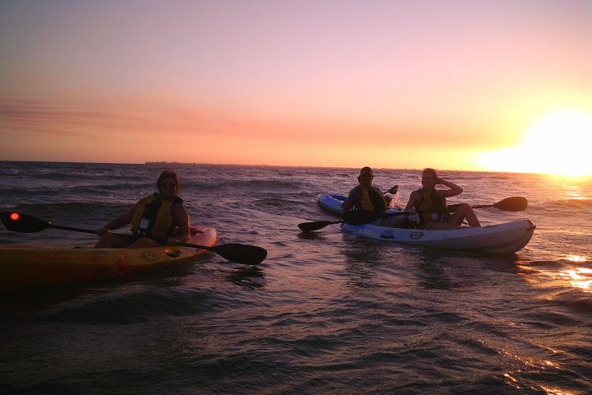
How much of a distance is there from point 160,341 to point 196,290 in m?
1.45

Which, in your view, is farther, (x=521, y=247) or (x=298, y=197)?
(x=298, y=197)

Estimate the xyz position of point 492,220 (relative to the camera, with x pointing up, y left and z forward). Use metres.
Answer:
(-0.74, -6.21, 13.20)

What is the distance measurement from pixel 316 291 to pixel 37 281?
3.11 meters

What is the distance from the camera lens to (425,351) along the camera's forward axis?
318 cm

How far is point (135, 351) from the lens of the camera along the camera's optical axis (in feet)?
10.4

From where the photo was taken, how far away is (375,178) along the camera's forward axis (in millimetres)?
46531

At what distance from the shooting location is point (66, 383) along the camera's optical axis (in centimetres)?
263

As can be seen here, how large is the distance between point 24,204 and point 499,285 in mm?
13700

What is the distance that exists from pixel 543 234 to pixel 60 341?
420 inches

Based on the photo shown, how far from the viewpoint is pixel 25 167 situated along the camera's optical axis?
43.3 m

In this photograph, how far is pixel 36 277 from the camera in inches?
181

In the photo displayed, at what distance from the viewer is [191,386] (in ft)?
8.61

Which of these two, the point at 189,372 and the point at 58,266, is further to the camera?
the point at 58,266

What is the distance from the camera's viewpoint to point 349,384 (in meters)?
2.68

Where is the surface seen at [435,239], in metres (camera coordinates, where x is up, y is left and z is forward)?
(-0.81, -2.68, 8.04)

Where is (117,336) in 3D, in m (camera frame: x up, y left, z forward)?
(-1.16, 1.49, 3.48)

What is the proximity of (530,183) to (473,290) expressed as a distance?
4578 centimetres

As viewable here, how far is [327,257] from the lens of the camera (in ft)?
23.8

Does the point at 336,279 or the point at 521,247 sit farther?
the point at 521,247

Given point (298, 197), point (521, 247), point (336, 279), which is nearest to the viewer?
point (336, 279)

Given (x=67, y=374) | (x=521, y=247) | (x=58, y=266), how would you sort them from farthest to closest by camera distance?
(x=521, y=247)
(x=58, y=266)
(x=67, y=374)

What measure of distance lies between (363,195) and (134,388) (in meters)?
7.52
